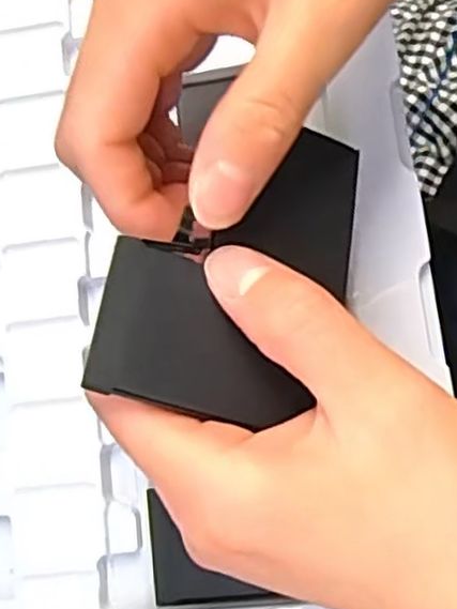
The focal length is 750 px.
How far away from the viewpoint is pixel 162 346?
0.181m

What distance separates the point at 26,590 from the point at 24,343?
0.285ft

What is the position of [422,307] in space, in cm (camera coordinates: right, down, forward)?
(6.7, 0.1, 26.7)

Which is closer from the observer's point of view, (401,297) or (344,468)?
(344,468)

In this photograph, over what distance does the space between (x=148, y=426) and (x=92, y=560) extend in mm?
106

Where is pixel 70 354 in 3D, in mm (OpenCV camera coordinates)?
(-58, 18, 273)

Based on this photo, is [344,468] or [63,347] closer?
[344,468]

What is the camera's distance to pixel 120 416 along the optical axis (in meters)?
0.181

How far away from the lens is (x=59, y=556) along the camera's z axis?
10.25 inches

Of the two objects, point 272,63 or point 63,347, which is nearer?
point 272,63

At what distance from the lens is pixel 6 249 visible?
0.924 feet

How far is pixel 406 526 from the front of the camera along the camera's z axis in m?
0.166

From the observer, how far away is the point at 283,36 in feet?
0.575

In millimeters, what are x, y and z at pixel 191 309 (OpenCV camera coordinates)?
(-9, 1, 186)

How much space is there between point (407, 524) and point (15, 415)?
0.157 meters

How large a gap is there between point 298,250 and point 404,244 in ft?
0.221

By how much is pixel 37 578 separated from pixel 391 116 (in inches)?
8.12

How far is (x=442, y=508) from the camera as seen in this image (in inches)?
6.52

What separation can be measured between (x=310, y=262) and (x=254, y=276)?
1.57 inches

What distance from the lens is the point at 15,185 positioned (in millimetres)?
286

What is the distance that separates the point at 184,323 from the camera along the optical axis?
18.4 centimetres
